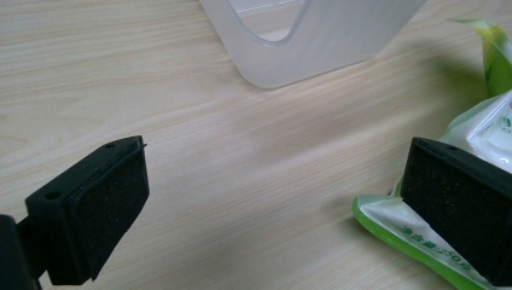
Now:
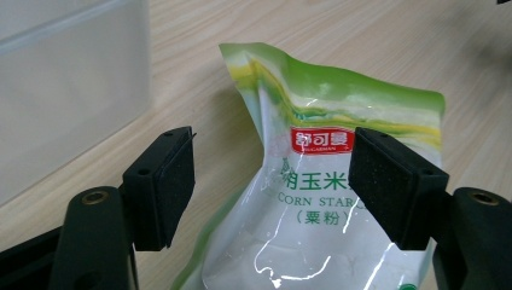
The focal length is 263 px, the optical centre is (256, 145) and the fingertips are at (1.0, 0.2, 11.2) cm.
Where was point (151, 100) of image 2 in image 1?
[378, 51]
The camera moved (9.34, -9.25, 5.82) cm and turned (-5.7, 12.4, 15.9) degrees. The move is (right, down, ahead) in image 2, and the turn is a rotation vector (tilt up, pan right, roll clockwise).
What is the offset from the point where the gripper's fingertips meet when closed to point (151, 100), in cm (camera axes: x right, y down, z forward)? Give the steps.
Match in image 1: (378, 51)
Lens distortion: small
Without the rotation = (378, 51) rotated by (5.7, -12.4, -15.9) degrees = (286, 5)
Parallax in x = 286 − 151 = 135 px
Pixels from centre = 286 − 256 = 30 px
Depth = (focal length × move right − pixels from centre × move ahead) / parallax = (263 × 9.34 − 30 × 5.82) / 135 = (2456.42 − 174.6) / 135 = 2281.82 / 135 = 16.9 cm
Right of the camera = (x − centre x) × depth / focal length = (151 − 256) × 16.9 / 263 = -6.7 cm
Down from the camera = (y − centre y) × depth / focal length = (100 − 145) × 16.9 / 263 = -2.9 cm
Offset = (right, down, depth) − fingertips = (-6.7, -2.9, 16.9) − (1.0, 0.2, 11.2) = (-7.7, -3.1, 5.7) cm
Between the fingers? no
